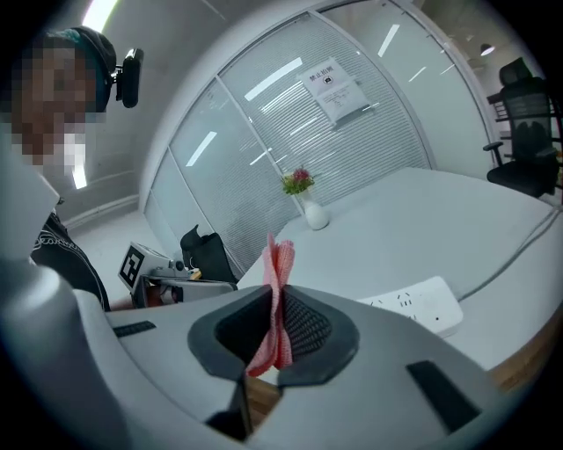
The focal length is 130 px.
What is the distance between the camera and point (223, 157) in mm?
1247

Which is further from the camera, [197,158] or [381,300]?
[197,158]

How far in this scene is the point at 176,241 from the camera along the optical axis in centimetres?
232.8

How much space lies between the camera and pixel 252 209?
1365mm

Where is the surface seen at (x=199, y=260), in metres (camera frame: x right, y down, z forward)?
(-0.832, 0.415, 1.235)

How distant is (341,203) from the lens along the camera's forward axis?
814 millimetres

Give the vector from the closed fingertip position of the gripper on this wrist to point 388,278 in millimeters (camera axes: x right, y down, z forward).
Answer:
(225, 61, 102)

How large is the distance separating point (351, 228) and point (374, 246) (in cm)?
16.8

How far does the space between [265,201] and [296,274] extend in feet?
3.124

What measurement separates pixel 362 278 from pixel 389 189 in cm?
56.4

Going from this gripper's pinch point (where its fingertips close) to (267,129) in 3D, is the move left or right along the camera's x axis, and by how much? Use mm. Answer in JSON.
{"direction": "left", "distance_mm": 87}

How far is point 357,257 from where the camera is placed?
32.0cm

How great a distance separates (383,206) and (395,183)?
0.887 ft

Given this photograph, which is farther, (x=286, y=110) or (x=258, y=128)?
(x=258, y=128)

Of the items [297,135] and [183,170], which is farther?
[183,170]

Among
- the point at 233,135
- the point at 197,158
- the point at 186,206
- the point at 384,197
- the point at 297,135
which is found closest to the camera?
the point at 384,197

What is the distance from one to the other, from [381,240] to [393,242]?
0.126ft

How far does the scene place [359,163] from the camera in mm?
846

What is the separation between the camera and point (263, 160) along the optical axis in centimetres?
111.9

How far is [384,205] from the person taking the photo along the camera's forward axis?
460mm

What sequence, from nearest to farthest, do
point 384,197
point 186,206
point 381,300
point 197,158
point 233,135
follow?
1. point 381,300
2. point 384,197
3. point 233,135
4. point 197,158
5. point 186,206

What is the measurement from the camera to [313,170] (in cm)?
99.0

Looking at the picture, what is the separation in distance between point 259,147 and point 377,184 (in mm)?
982

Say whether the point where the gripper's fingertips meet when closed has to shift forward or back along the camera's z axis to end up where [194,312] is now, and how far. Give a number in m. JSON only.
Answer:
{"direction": "back", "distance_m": 0.051}

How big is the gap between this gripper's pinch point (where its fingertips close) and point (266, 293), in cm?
1.6

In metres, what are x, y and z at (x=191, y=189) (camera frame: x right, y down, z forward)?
(-1.193, -0.430, 1.592)

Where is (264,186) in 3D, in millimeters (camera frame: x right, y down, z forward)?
(-137, -320, 1214)
